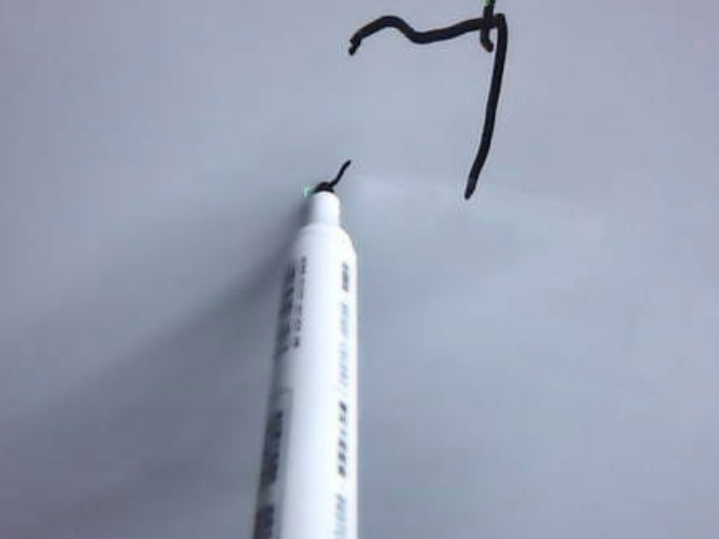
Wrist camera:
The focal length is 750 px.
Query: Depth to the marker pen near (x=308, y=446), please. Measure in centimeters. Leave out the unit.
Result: 10.8
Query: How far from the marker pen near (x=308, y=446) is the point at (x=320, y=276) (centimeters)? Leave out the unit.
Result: 3.5
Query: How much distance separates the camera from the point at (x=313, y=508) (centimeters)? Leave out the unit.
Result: 10.1
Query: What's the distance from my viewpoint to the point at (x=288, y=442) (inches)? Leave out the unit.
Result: 4.3
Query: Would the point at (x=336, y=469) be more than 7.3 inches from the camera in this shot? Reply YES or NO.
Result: NO
